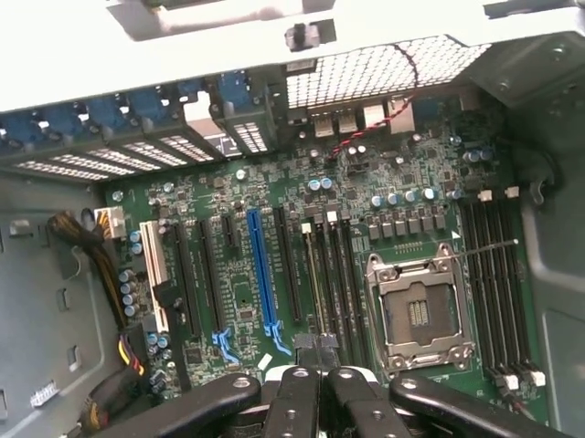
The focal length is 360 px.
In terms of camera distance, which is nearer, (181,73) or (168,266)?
(181,73)

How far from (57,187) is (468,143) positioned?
30.5 centimetres

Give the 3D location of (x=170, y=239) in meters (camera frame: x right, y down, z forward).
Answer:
(-0.097, 0.013, 0.290)

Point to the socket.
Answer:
(420,314)

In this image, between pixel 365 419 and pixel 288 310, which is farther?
pixel 288 310

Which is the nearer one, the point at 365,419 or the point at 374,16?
the point at 365,419

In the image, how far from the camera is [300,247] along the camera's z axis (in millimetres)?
287

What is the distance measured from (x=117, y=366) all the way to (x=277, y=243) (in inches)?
6.17

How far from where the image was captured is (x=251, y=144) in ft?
0.807

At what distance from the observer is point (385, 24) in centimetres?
13.4

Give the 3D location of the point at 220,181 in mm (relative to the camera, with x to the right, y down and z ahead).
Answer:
(-56, -34, 286)

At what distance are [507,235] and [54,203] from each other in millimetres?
332

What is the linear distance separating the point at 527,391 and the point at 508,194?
16.1 centimetres

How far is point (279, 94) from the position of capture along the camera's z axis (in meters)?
0.215

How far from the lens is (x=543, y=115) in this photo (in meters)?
0.241

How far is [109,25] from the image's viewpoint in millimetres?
297

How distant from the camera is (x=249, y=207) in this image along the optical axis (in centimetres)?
28.8

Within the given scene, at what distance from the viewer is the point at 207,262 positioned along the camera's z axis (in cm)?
28.0
